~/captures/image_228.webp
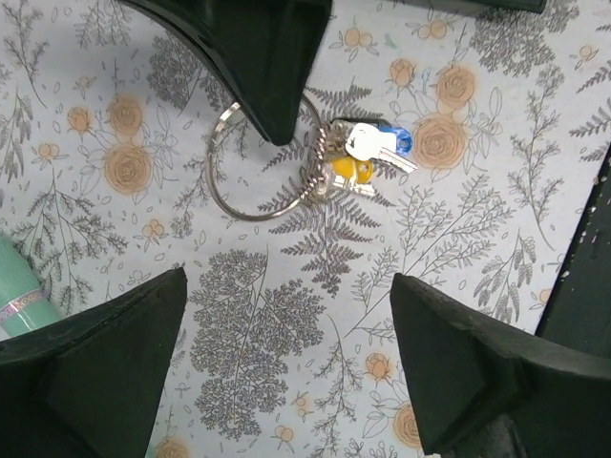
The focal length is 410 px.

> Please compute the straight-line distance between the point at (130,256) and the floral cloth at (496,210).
28.2 cm
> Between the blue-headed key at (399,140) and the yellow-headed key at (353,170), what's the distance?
4.0 cm
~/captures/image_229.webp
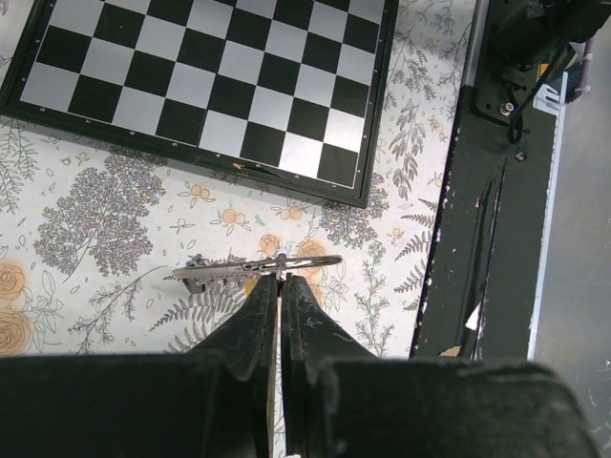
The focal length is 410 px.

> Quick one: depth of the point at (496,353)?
40.4 cm
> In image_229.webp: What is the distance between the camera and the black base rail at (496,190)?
43.9 cm
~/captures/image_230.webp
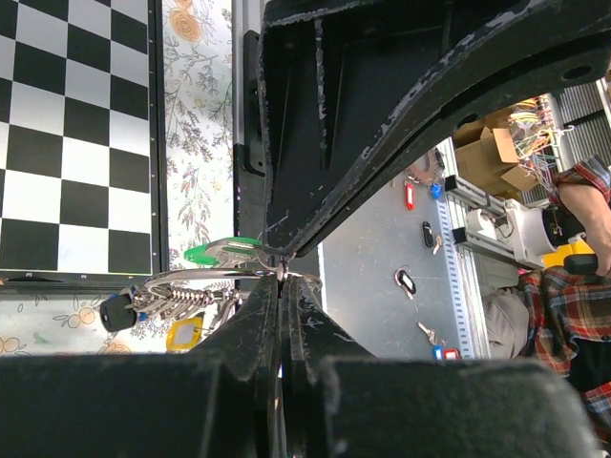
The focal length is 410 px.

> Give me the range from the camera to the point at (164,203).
35.9 cm
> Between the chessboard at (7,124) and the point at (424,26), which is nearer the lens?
The point at (424,26)
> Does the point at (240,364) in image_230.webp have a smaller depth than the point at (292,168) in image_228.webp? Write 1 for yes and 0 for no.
1
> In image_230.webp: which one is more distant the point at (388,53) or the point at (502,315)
The point at (502,315)
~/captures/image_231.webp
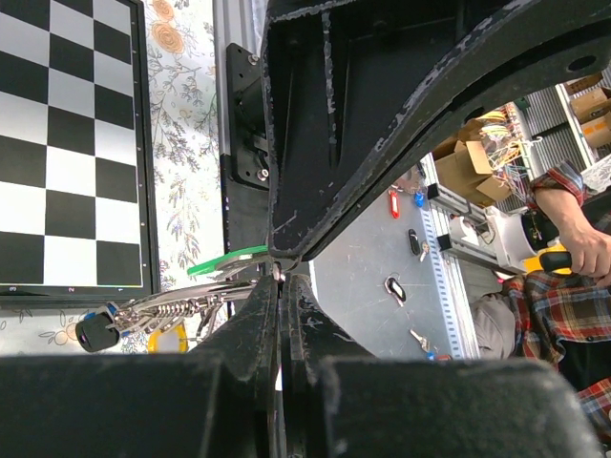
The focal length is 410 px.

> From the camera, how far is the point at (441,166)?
310.6 cm
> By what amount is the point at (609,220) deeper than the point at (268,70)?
83.2 cm
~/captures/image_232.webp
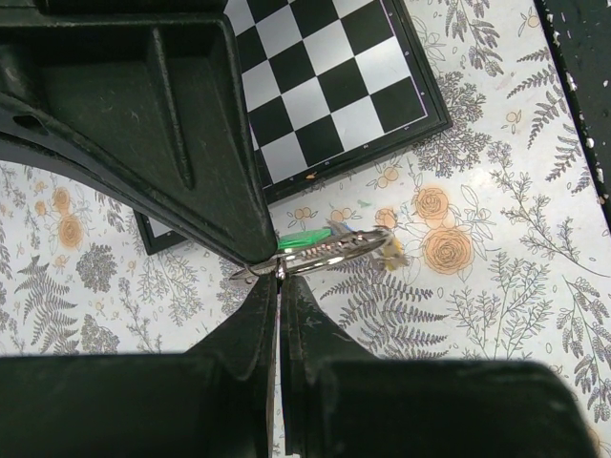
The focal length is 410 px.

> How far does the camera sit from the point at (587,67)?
31.0 cm
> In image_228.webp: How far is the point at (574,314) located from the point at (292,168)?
23.3 cm
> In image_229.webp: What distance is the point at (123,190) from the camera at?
34.4 cm
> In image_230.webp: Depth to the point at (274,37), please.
13.8 cm
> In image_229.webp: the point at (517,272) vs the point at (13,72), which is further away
The point at (517,272)
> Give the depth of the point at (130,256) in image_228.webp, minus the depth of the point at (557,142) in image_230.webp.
-312.8 cm
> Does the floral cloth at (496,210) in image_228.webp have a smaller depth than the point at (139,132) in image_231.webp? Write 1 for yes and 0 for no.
1
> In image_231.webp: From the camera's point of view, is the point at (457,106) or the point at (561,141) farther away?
The point at (561,141)
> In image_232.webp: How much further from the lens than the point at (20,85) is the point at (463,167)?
23.8 cm
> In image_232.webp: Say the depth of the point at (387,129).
33.9 cm
